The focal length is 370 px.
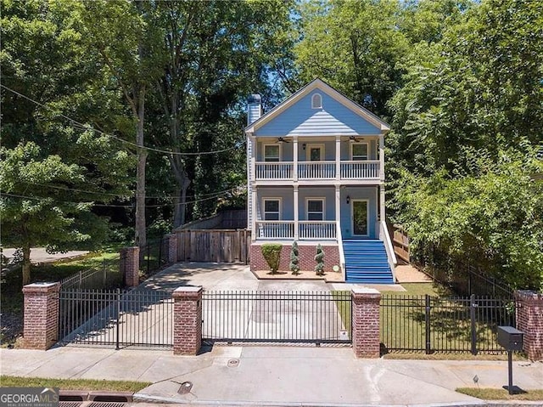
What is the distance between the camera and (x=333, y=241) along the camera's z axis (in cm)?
1836

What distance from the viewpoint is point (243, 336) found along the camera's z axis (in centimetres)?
966

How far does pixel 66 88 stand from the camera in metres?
13.7

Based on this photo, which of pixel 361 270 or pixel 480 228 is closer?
pixel 480 228

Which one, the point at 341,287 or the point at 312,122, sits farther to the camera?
the point at 312,122

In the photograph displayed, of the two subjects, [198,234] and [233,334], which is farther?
[198,234]

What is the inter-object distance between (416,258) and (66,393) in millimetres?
17043

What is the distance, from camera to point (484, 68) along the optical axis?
1228 cm

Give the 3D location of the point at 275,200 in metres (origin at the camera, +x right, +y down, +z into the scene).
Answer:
(0.22, -0.20, 21.17)

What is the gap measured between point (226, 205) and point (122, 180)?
66.5 feet

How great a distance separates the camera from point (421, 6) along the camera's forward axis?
2803cm

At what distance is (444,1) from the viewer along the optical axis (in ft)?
87.6

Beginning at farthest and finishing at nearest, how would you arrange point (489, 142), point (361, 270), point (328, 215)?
point (328, 215)
point (361, 270)
point (489, 142)

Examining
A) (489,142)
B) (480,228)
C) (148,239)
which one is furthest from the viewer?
(148,239)

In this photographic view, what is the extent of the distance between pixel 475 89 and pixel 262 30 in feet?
76.3

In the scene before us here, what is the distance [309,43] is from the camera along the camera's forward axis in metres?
30.1

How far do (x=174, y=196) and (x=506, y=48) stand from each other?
76.8 feet

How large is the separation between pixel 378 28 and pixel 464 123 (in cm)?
1649

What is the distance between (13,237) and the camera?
35.2 ft

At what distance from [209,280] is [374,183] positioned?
375 inches

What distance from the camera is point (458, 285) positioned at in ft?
46.2

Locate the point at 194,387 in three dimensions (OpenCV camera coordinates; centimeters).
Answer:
(-145, 349, 698)

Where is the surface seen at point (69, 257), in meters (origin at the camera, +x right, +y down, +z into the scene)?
(-12.04, 3.19, 22.02)
